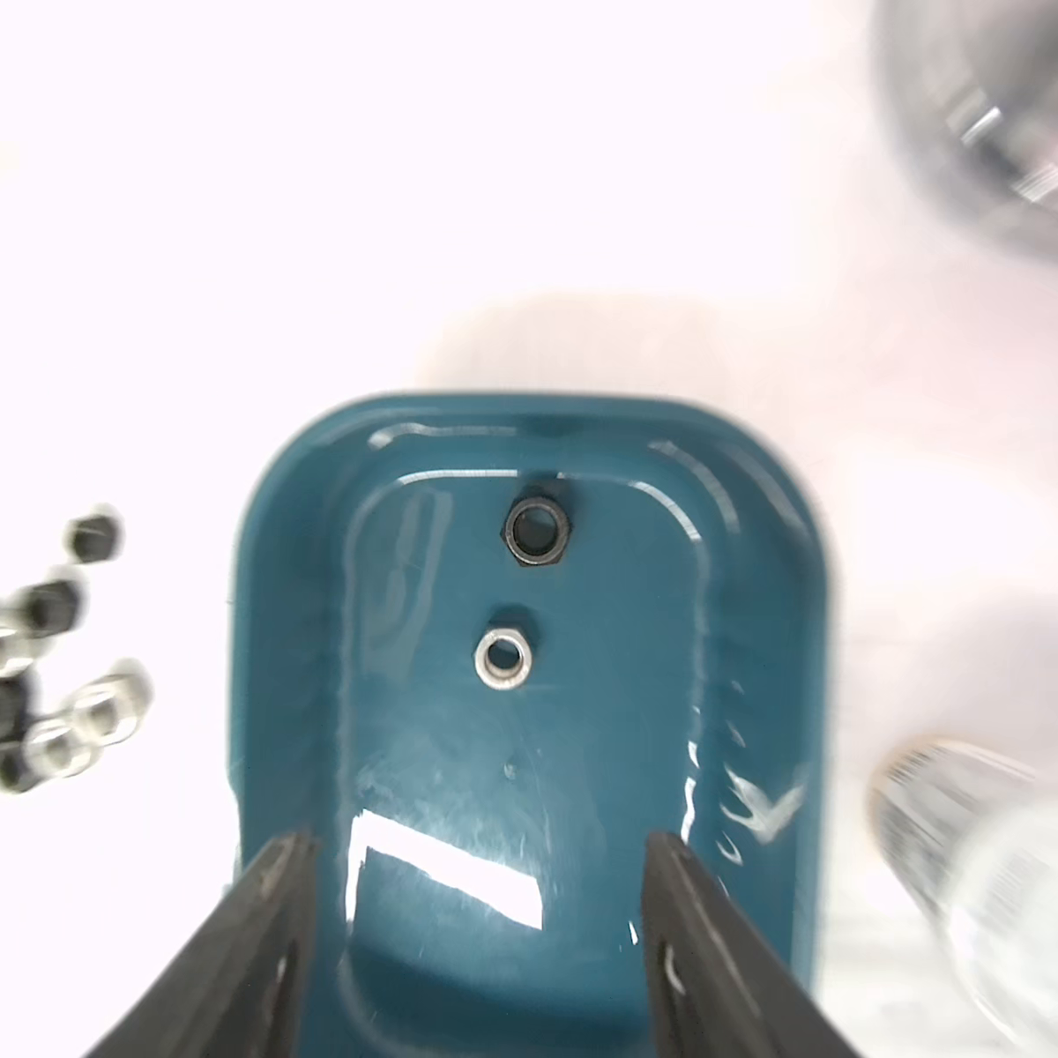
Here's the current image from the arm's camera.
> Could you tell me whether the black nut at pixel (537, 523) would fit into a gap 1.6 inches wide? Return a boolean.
True
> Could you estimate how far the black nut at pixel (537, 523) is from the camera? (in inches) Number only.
8.5
